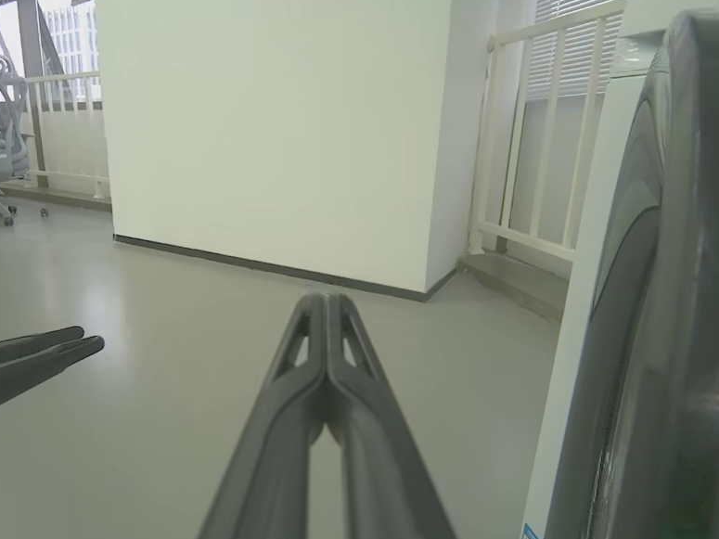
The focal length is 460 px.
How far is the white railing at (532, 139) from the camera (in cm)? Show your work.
Physical size ≈ 83.5 cm
Edge pixels: (512, 241), (558, 17)
Size in pixels = √((558 − 512)² + (241 − 17)²) = 229 px
Distance from the camera = focal length × physical size / size in pixels = 460 × 83.5 / 229 = 167.7 cm
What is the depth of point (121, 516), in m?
0.84
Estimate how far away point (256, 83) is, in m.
2.08
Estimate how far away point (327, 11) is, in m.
1.81
